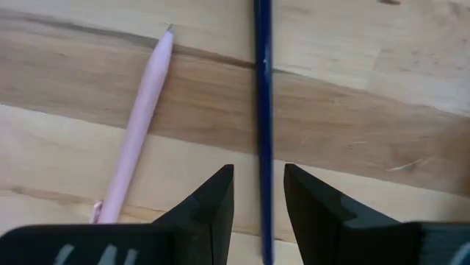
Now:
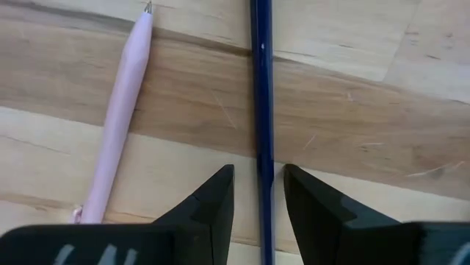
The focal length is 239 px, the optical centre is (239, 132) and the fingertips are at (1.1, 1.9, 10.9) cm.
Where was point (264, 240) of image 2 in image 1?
[264, 229]
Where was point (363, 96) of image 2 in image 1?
[348, 102]
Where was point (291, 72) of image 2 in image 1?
[287, 82]
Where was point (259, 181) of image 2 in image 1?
[260, 178]
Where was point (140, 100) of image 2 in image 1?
[159, 105]
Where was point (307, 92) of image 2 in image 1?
[301, 98]
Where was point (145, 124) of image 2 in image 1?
[163, 126]
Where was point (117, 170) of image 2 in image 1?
[135, 167]
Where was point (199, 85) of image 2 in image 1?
[210, 93]
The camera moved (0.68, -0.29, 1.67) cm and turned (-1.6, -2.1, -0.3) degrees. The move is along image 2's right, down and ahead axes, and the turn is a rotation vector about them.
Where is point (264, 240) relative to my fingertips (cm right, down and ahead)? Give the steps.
Same point in image 1: (264, 229)
Lens distortion: small
Corrected for the turn = (264, 229) rotated by (1.6, 2.1, 0.3) degrees = (272, 222)
Shift in y = 222 - 240 = -18 px
Pixels from centre = 222 - 132 = 90 px
Depth = (focal length * move down - pixels from centre * move ahead) / shift = (239 * (-0.29) - 90 * 1.67) / (-18) = (-69.31 - 150.3) / (-18) = -219.61 / (-18) = 12.2 cm
Right of the camera = (x - centre x) * depth / focal length = (264 - 239) * 12.2 / 239 = 1.3 cm
Down from the camera = (y - centre y) * depth / focal length = (240 - 132) * 12.2 / 239 = 5.5 cm
Offset = (right, down, depth) - fingertips = (1.3, 5.5, 12.2) - (1.1, 1.9, 10.9) = (0.2, 3.6, 1.3) cm
Would closing now pinch that exact spot? no
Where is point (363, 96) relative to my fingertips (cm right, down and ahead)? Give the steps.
Same point in image 1: (348, 102)
Lens distortion: small
Corrected for the turn = (348, 102) rotated by (1.6, 2.1, 0.3) degrees = (359, 95)
Shift in x = 359 - 363 = -4 px, too small to triangulate
Depth ≈ 10.2 cm
Right of the camera = (x - centre x) * depth / focal length = (363 - 239) * 10.2 / 239 = 5.3 cm
Down from the camera = (y - centre y) * depth / focal length = (96 - 132) * 10.2 / 239 = -1.5 cm
Offset = (right, down, depth) - fingertips = (5.3, -1.5, 10.2) - (1.1, 1.9, 10.9) = (4.2, -3.4, -0.7) cm
Would closing now pinch that exact spot? no
